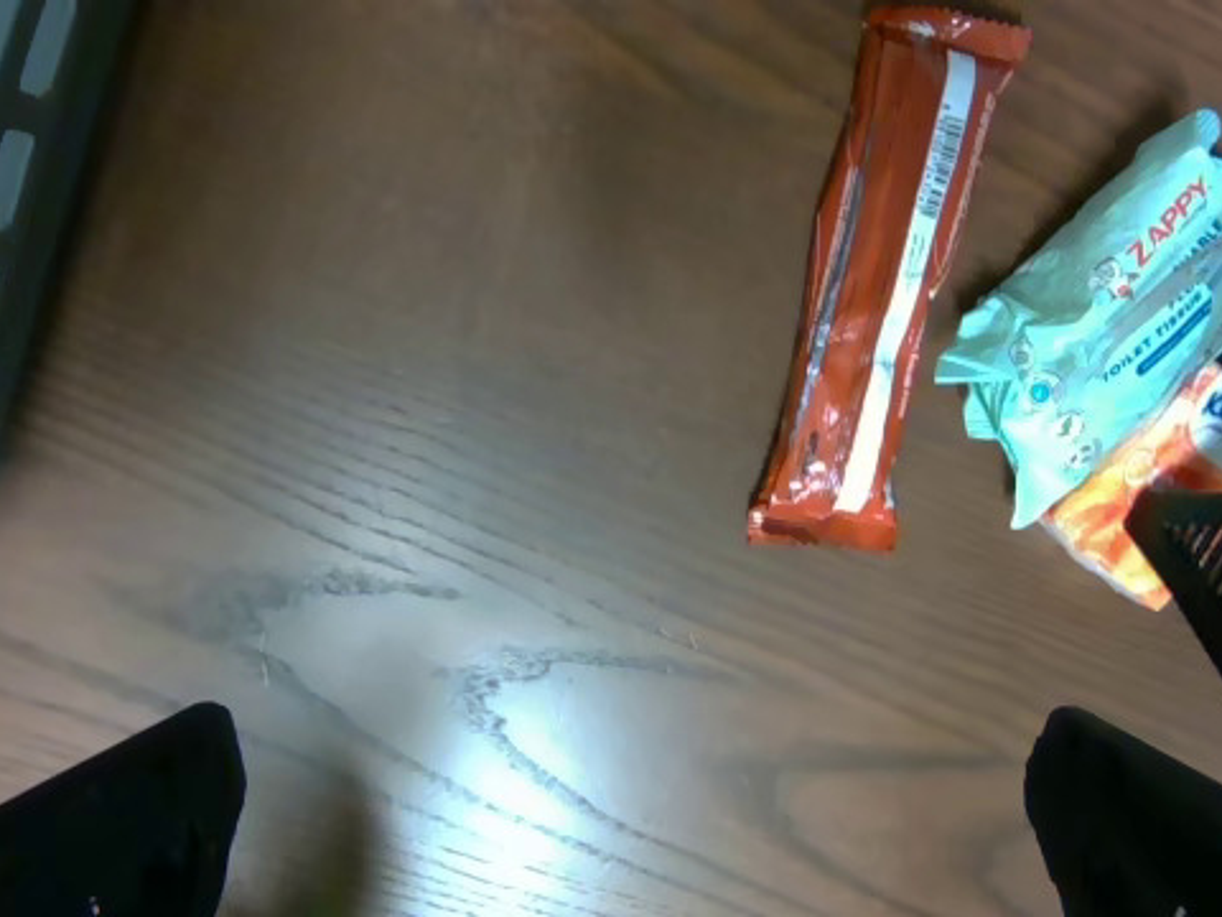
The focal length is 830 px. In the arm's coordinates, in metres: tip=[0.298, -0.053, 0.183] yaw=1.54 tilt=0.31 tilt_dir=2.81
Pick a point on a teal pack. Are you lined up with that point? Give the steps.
Teal pack: pixel (1167, 268)
Where the gripper would land: (575, 469)
Gap right in the picture: about 0.181 m
Gap up in the picture: about 0.069 m
Picture right, in the arm's axes = (cos(yaw), sin(yaw)) = (cos(1.54), sin(1.54)) = (0.031, 1.000)
Picture up, in the arm's axes = (-sin(yaw), cos(yaw)) = (-1.000, 0.031)
Move = gap right * picture right + gap up * picture up = 0.181 * (0.031, 1.000) + 0.069 * (-1.000, 0.031) = (-0.063, 0.183) m
Target = tip + move = (0.298, -0.053) + (-0.063, 0.183) = (0.235, 0.130) m
Distance to move = sqrt((-0.063)^2 + 0.183^2) = 0.194 m
Lined up (within 0.02 m)? 0.194 >= 0.02, so no
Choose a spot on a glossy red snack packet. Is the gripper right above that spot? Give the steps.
Glossy red snack packet: pixel (940, 54)
Where the gripper would land: (575, 469)
Gap right in the picture: about 0.112 m
Gap up in the picture: about 0.133 m
Picture right, in the arm's axes = (cos(yaw), sin(yaw)) = (cos(1.54), sin(1.54)) = (0.031, 1.000)
Picture up, in the arm's axes = (-sin(yaw), cos(yaw)) = (-1.000, 0.031)
Move = gap right * picture right + gap up * picture up = 0.112 * (0.031, 1.000) + 0.133 * (-1.000, 0.031) = (-0.130, 0.116) m
Target = tip + move = (0.298, -0.053) + (-0.130, 0.116) = (0.168, 0.063) m
Distance to move = sqrt((-0.130)^2 + 0.116^2) = 0.174 m
Lined up (within 0.02 m)? 0.174 >= 0.02, so no
